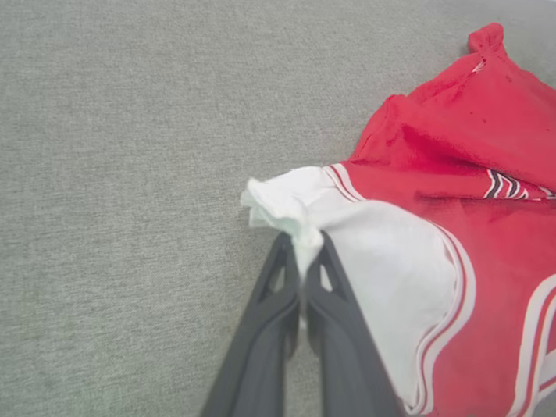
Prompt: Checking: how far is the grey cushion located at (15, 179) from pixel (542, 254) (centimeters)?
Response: Straight line: 31.9 centimeters.

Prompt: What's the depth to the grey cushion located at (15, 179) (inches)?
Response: Close to 8.2 inches.

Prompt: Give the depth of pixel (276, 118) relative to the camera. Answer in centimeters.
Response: Estimated at 26.1 centimeters.

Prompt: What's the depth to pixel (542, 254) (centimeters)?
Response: I'd estimate 24.0 centimeters.

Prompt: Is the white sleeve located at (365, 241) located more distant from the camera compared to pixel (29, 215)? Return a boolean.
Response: false

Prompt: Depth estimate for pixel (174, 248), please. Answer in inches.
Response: Its depth is about 8.0 inches.

